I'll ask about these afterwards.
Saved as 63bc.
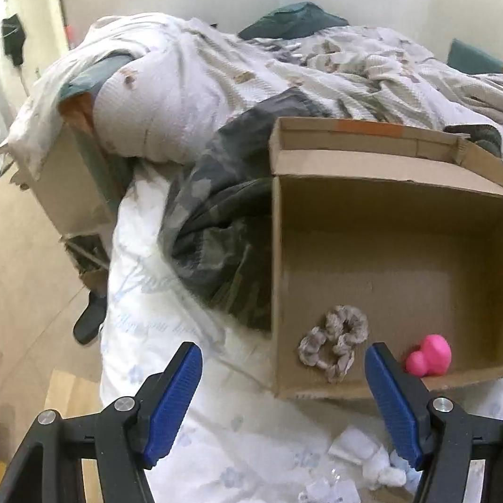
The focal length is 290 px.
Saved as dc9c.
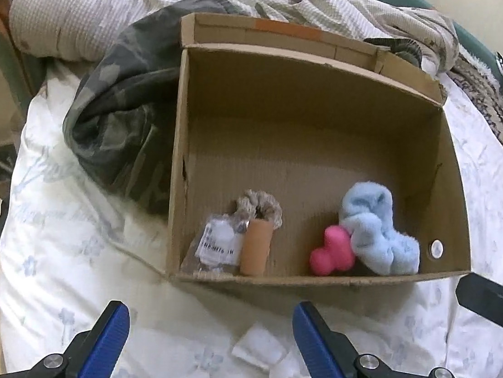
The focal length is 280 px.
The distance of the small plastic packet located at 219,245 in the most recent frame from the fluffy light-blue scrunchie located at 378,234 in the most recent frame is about 14.3 centimeters.
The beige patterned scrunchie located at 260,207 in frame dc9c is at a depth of 27.2 centimeters.
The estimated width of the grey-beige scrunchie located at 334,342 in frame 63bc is 5.1 centimeters.
